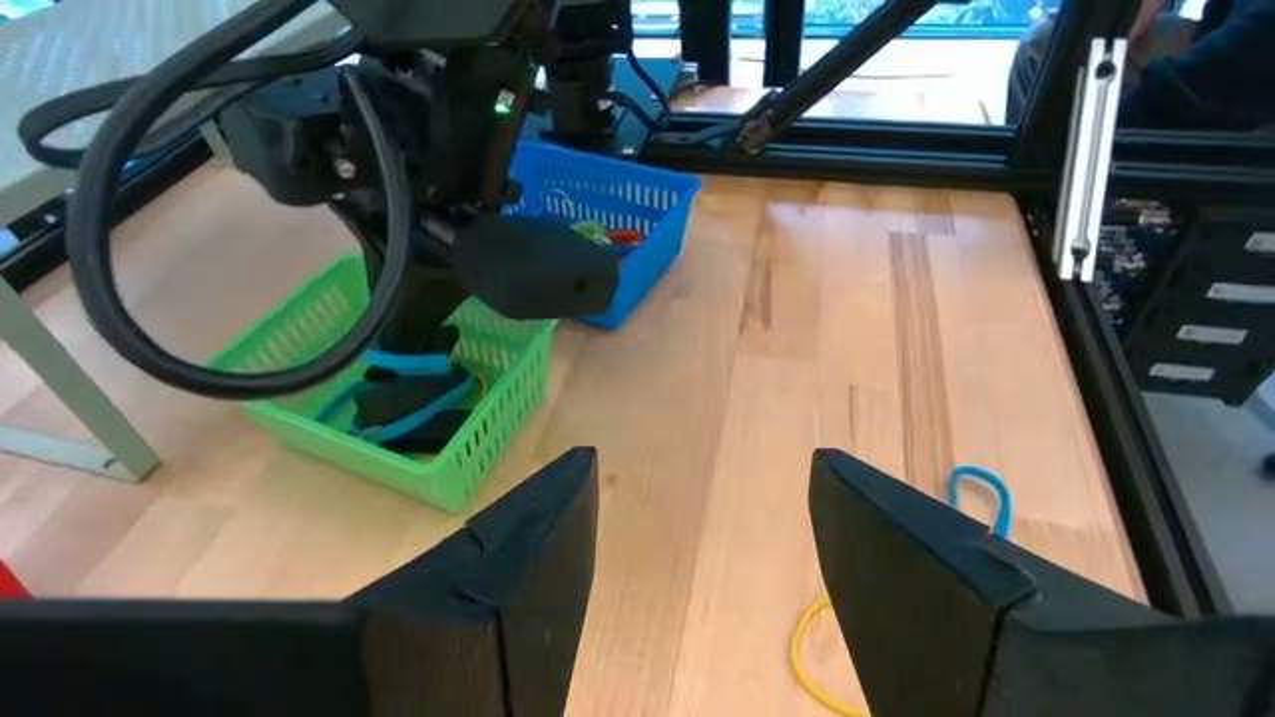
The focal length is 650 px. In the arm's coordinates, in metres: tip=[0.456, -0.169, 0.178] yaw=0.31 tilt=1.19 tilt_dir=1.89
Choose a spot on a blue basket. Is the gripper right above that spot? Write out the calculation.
Blue basket: pixel (628, 200)
Spot straight below the gripper: below the picture
Error right in the picture ≈ -0.023 m
Error up in the picture ≈ 0.344 m
Picture right, in the arm's axes = (cos(yaw), sin(yaw)) = (cos(0.31), sin(0.31)) = (0.952, 0.305)
Picture up, in the arm's axes = (-sin(yaw), cos(yaw)) = (-0.305, 0.952)
Move = error right · picture right + error up · picture up = -0.023 · (0.952, 0.305) + 0.344 · (-0.305, 0.952) = (-0.127, 0.320) m
Target = tip + move = (0.456, -0.169) + (-0.127, 0.320) = (0.329, 0.151) m
Length of the move = √((-0.127)² + 0.320²) = 0.344 m
Lined up (within 0.02 m)? 0.344 ≥ 0.02, so no
